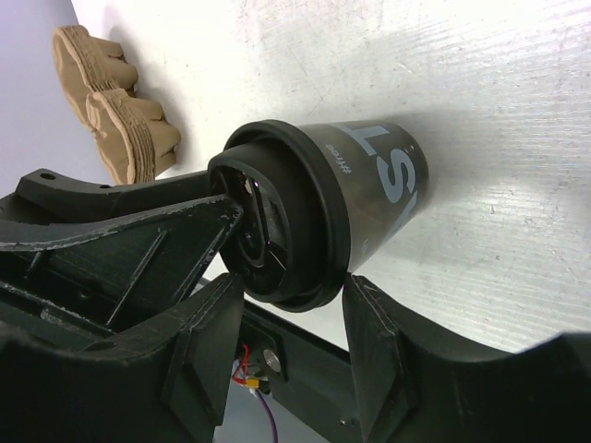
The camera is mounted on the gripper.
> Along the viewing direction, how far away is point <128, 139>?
Approximately 0.366 meters.
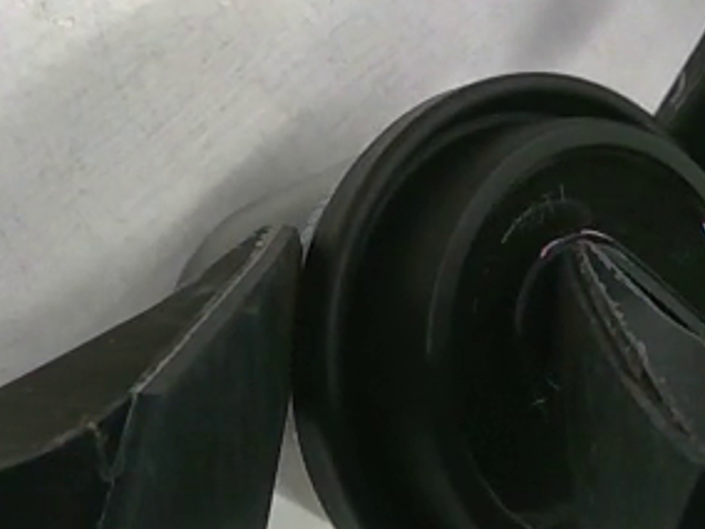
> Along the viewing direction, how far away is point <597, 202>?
Approximately 0.151 meters.
